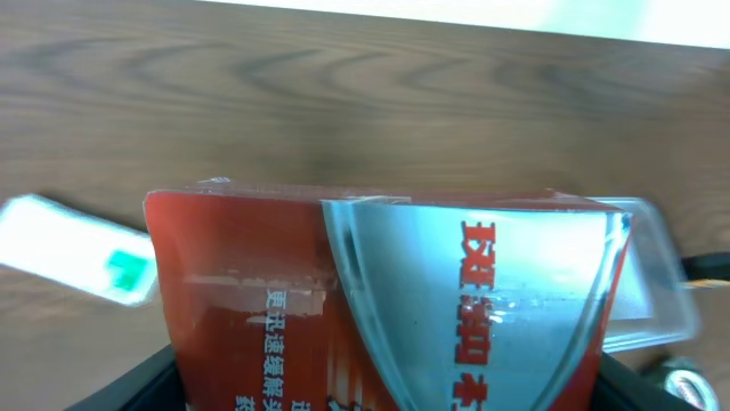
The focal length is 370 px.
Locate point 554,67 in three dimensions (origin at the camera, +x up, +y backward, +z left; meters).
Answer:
(0.206, -0.551, -0.281)

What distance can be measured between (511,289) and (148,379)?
6.5 centimetres

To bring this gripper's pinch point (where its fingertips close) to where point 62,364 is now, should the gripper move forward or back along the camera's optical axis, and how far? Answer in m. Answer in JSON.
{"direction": "forward", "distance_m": 0.192}

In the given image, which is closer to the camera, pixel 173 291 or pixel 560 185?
pixel 173 291

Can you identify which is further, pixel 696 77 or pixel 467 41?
pixel 696 77

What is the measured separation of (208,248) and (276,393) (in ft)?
0.091

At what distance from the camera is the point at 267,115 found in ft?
1.332

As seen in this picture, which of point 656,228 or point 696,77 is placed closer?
point 656,228

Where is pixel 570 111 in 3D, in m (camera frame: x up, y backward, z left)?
(0.135, -0.527, -0.291)

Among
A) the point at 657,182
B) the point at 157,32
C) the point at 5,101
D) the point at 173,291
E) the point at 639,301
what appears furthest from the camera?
the point at 657,182

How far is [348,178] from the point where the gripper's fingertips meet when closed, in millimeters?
316

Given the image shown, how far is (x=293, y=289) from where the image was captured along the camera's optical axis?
0.207 feet

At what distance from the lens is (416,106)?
0.461 meters

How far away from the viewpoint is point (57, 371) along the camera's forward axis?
0.285 metres

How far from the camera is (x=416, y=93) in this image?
46.9 centimetres

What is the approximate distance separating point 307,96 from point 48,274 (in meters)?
0.290

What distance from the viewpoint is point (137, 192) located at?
345 mm

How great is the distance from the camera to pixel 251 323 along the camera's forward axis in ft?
0.210

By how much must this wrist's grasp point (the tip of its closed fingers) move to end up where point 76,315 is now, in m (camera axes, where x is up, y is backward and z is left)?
(-0.056, -0.205, 0.237)

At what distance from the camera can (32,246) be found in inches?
11.18

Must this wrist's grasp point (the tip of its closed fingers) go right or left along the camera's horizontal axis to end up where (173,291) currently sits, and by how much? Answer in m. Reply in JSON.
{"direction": "left", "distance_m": 0.033}

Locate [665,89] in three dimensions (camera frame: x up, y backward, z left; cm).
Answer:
(19.0, -60.2, -48.9)

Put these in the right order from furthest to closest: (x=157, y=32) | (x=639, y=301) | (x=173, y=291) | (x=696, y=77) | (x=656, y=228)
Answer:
(x=696, y=77), (x=656, y=228), (x=639, y=301), (x=157, y=32), (x=173, y=291)

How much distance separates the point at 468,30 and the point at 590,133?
228mm

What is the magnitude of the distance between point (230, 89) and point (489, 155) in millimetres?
315

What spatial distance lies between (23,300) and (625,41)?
86.2cm

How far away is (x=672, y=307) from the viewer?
1.479 ft
